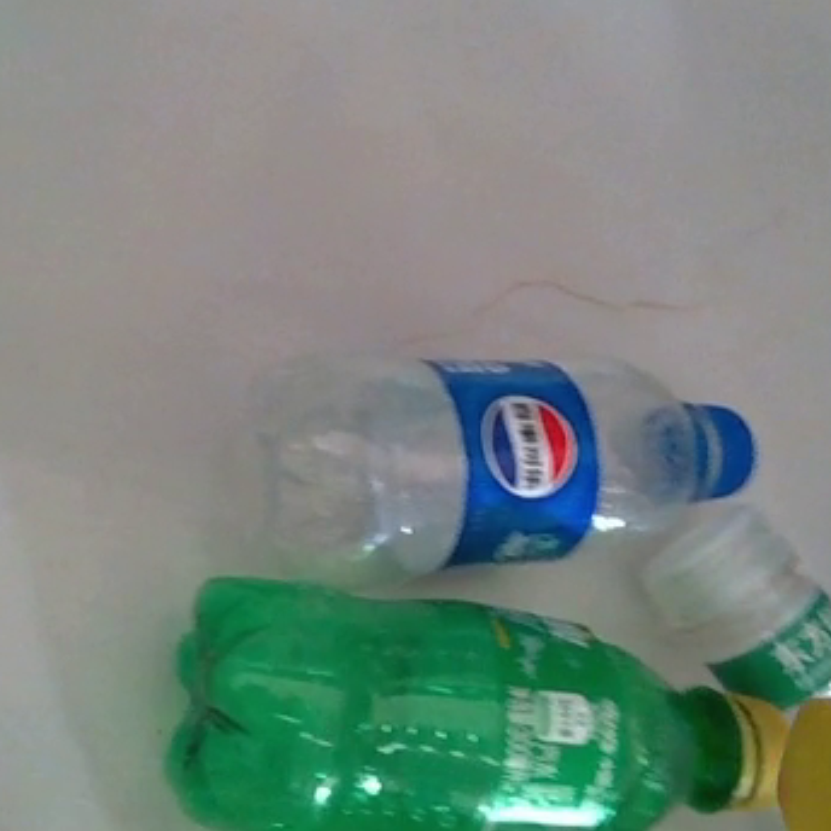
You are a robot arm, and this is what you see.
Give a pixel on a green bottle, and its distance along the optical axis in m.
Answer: 457,735, 0.208 m
